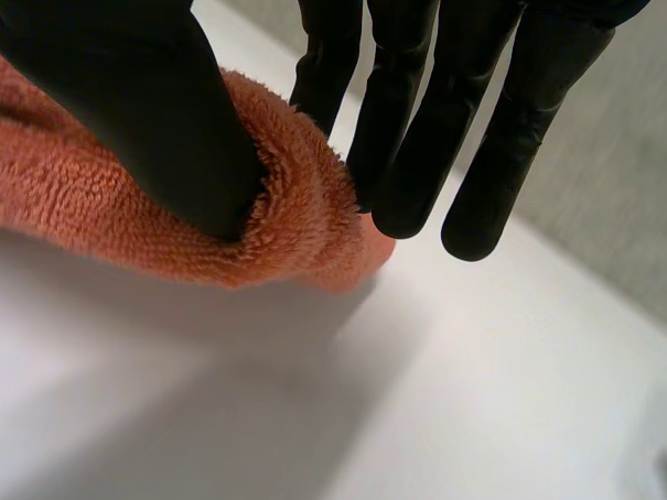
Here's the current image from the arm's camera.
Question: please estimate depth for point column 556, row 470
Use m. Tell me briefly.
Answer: The depth is 0.207 m.

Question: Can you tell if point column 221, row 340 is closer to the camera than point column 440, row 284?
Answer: yes

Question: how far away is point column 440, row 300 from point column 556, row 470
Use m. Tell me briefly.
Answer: About 0.109 m, straight-line.

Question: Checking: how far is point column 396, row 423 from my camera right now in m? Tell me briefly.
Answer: I'd estimate 0.183 m.

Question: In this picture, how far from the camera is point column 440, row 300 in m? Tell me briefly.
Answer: It's roughly 0.276 m from the lens.

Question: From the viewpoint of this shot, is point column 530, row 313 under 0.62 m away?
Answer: yes

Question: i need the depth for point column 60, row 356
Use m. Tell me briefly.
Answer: The camera is 0.138 m from point column 60, row 356.

